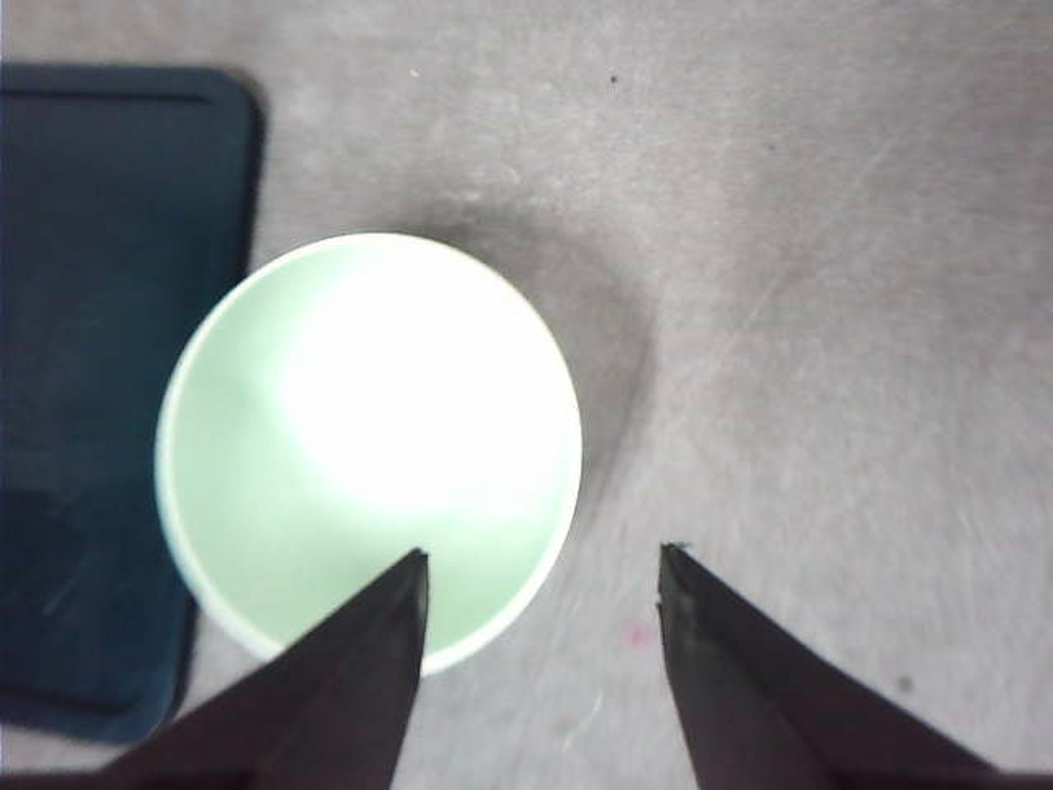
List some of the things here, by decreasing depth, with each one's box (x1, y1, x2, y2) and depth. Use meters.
dark blue tray: [0, 66, 260, 741], 0.303 m
light green bowl: [155, 234, 581, 673], 0.290 m

